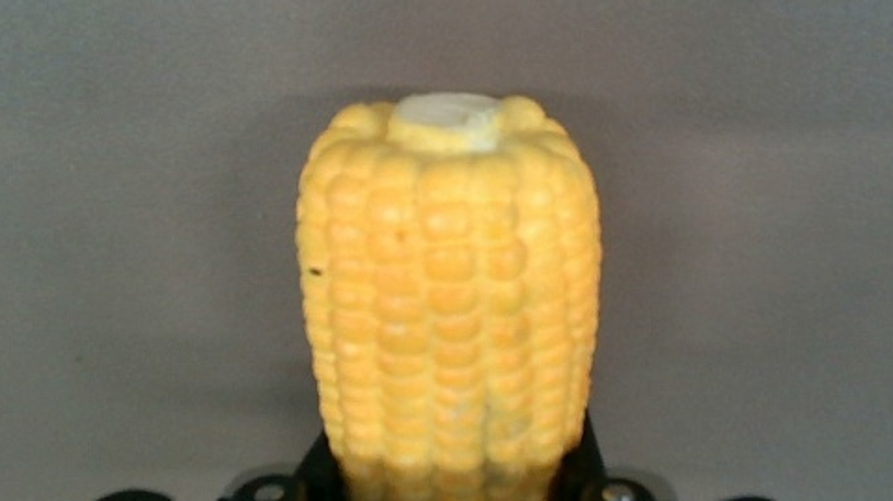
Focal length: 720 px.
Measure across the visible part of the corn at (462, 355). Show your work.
Real size ≈ 4.7 cm
Endpoints: (314, 355), (591, 355)
Size in pixels = 591 − 314 = 277 px
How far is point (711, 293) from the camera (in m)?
0.156
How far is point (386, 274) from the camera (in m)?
0.109
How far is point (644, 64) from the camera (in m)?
0.139
